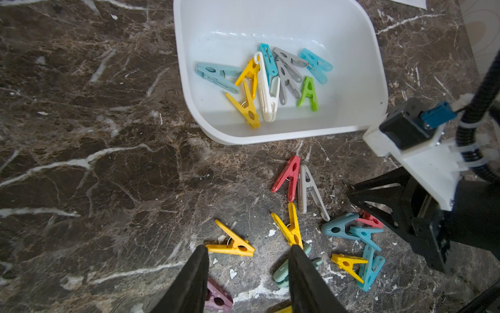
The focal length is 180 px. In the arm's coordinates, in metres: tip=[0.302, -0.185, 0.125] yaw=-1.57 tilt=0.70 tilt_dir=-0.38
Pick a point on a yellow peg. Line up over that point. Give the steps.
Yellow peg: pixel (232, 242)
Where the gripper would land: (219, 222)
Offset right in the picture: about 0.016 m
Offset up in the picture: about -0.022 m
Picture right, in the arm's axes = (cos(yaw), sin(yaw)) = (cos(-1.57), sin(-1.57)) = (0.001, -1.000)
Picture up, in the arm's axes = (-sin(yaw), cos(yaw)) = (1.000, 0.001)
Move = offset right * picture right + offset up * picture up = 0.016 * (0.001, -1.000) + (-0.022) * (1.000, 0.001) = (-0.022, -0.016) m
New position = tip + move = (0.302, -0.185) + (-0.022, -0.016) = (0.280, -0.201) m
Length of the move = sqrt((-0.022)^2 + (-0.016)^2) = 0.027 m
Lined up to begin with (within 0.02 m)? 0.027 >= 0.02, so no
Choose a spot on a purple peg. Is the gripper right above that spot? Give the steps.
Purple peg: pixel (217, 296)
Where the gripper would land: (219, 222)
Offset right in the picture: about 0.000 m
Offset up in the picture: about -0.070 m
Picture right, in the arm's axes = (cos(yaw), sin(yaw)) = (cos(-1.57), sin(-1.57)) = (0.001, -1.000)
Picture up, in the arm's axes = (-sin(yaw), cos(yaw)) = (1.000, 0.001)
Move = offset right * picture right + offset up * picture up = 0.000 * (0.001, -1.000) + (-0.070) * (1.000, 0.001) = (-0.070, 0.000) m
New position = tip + move = (0.302, -0.185) + (-0.070, 0.000) = (0.232, -0.185) m
Length of the move = sqrt((-0.070)^2 + 0.000^2) = 0.070 m
Lined up (within 0.02 m)? 0.070 >= 0.02, so no
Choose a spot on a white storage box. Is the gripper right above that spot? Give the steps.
White storage box: pixel (180, 54)
Where the gripper would land: (219, 222)
Offset right in the picture: about -0.046 m
Offset up in the picture: about 0.138 m
Picture right, in the arm's axes = (cos(yaw), sin(yaw)) = (cos(-1.57), sin(-1.57)) = (0.001, -1.000)
Picture up, in the arm's axes = (-sin(yaw), cos(yaw)) = (1.000, 0.001)
Move = offset right * picture right + offset up * picture up = -0.046 * (0.001, -1.000) + 0.138 * (1.000, 0.001) = (0.138, 0.046) m
New position = tip + move = (0.302, -0.185) + (0.138, 0.046) = (0.440, -0.139) m
Length of the move = sqrt(0.138^2 + 0.046^2) = 0.145 m
Lined up (within 0.02 m)? 0.145 >= 0.02, so no
